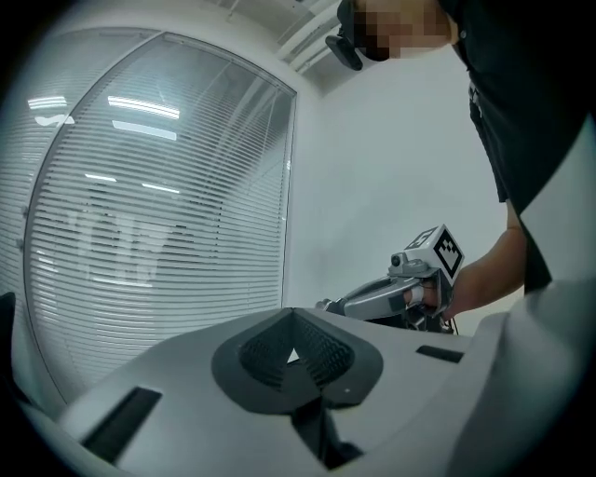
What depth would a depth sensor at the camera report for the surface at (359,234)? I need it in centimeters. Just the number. 68
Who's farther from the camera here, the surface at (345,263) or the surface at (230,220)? surface at (345,263)
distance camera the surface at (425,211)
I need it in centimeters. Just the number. 47
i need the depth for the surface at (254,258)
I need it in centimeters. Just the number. 58
